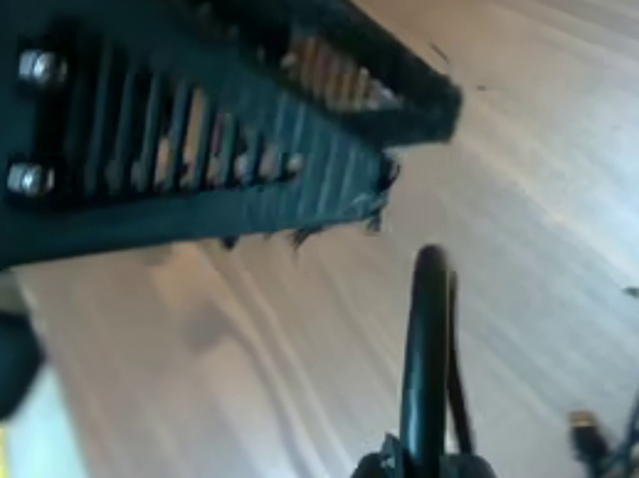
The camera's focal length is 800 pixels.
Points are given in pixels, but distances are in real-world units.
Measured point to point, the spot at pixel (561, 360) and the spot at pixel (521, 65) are 23 centimeters apart.
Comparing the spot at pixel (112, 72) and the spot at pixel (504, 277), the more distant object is the spot at pixel (504, 277).
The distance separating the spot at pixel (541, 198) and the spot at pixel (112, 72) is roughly 42 centimeters.
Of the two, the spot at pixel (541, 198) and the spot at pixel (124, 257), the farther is the spot at pixel (124, 257).
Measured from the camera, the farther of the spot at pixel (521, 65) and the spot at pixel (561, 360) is the spot at pixel (521, 65).
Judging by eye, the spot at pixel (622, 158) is 49 centimeters from the camera.
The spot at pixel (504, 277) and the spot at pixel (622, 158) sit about 11 centimeters from each other.
